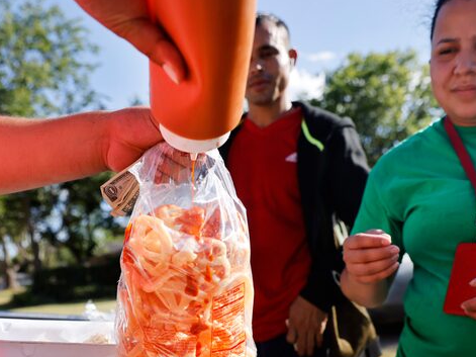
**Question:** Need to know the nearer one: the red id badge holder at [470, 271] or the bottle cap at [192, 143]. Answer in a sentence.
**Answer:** Of the red id badge holder at [470, 271] and the bottle cap at [192, 143], the lower depth value goes to the bottle cap.

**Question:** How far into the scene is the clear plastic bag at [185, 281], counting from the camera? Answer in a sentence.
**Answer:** The camera is separated from the clear plastic bag at [185, 281] by 87.9 cm.

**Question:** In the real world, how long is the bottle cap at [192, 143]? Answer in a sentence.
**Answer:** At its longest, the bottle cap at [192, 143] measures roughly 5.9 cm.

